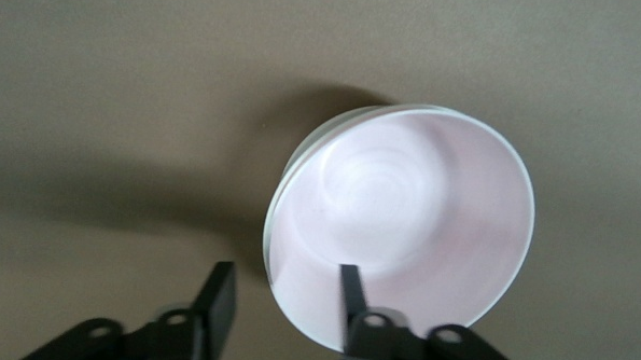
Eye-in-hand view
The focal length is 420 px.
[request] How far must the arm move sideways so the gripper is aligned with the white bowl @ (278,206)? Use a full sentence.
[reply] The lateral shift required before the jaws line up with the white bowl @ (278,206) is 0.1 inches left.
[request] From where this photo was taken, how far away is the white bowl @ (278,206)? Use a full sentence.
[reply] The camera is separated from the white bowl @ (278,206) by 6.2 inches.
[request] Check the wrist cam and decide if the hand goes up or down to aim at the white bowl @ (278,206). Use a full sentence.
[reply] Going by the hand-eye camera, the hand must shift toward the white bowl @ (278,206) up.
